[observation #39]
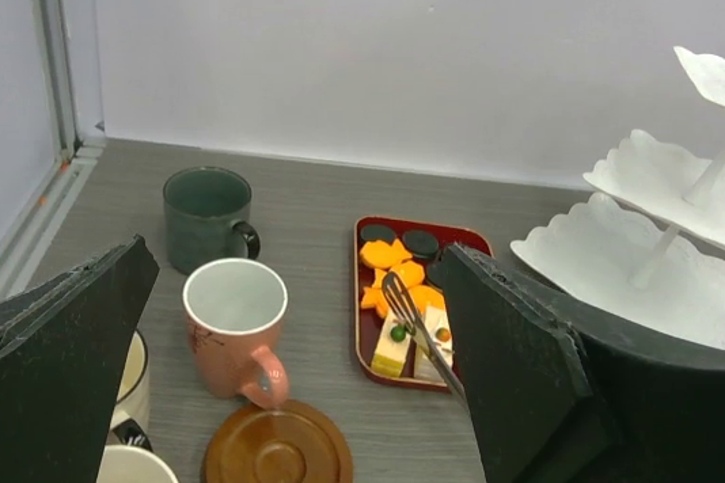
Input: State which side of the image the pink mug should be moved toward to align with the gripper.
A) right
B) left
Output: A) right
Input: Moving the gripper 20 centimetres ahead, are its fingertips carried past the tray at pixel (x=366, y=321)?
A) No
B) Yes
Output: B) Yes
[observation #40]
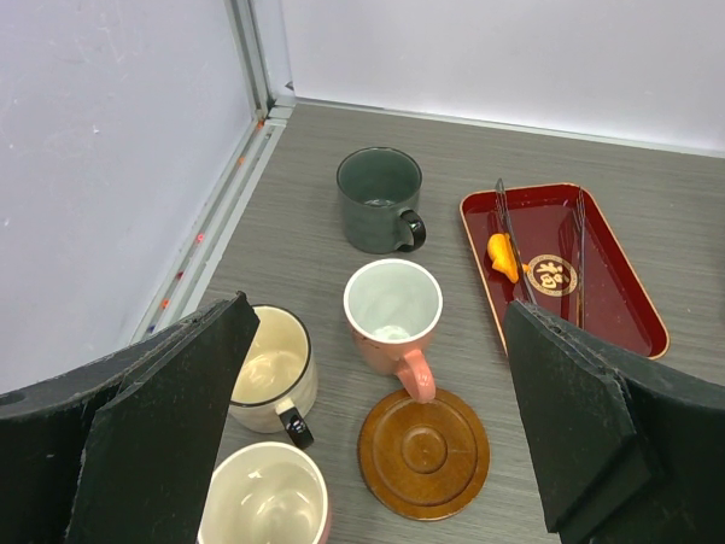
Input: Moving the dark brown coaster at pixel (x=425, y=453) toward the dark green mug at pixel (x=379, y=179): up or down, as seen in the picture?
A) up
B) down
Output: A) up
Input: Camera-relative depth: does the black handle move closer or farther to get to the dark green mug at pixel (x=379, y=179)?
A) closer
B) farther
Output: B) farther
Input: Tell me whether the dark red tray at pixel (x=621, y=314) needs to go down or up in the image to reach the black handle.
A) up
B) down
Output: B) down
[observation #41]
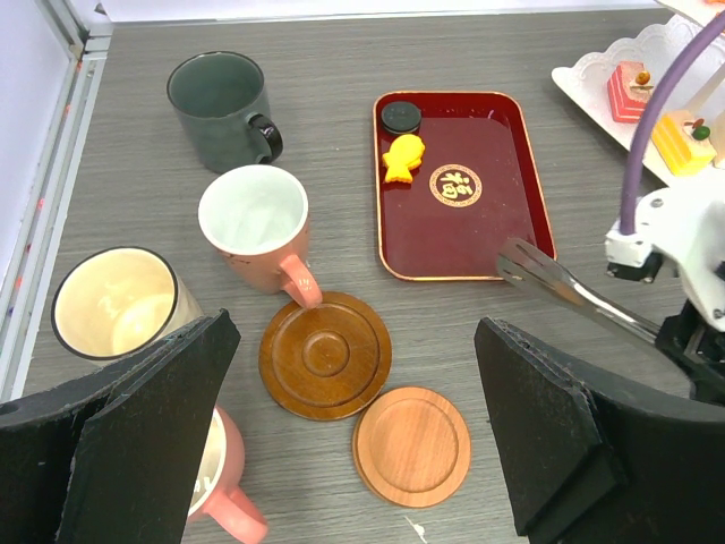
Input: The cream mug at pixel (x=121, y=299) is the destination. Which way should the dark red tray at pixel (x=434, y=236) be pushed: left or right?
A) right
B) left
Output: B) left
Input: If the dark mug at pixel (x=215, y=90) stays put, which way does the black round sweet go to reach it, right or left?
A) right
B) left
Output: B) left
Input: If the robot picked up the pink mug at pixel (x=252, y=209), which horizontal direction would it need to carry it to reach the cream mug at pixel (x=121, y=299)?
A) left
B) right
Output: A) left
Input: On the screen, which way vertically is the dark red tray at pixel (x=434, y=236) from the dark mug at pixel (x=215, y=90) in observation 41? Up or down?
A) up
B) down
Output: B) down
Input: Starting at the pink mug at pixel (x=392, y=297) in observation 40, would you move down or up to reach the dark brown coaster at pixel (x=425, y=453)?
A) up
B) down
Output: B) down
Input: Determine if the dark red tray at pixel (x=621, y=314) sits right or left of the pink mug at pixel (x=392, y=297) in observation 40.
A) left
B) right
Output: B) right
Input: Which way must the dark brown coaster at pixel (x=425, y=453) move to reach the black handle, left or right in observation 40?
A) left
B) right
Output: A) left
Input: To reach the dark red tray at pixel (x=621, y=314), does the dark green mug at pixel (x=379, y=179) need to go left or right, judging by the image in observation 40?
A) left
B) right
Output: B) right
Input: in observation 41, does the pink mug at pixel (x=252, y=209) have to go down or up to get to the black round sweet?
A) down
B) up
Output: B) up
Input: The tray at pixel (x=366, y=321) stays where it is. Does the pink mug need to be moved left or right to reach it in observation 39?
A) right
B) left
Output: A) right
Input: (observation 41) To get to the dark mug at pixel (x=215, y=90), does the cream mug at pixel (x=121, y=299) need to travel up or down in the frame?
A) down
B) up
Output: B) up
